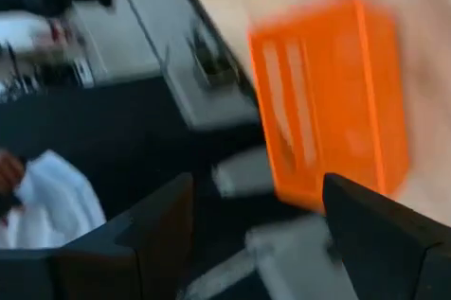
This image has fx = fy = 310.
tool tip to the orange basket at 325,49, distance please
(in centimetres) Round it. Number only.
20
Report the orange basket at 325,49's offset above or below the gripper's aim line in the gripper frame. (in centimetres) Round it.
3 up
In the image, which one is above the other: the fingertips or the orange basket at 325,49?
the orange basket at 325,49
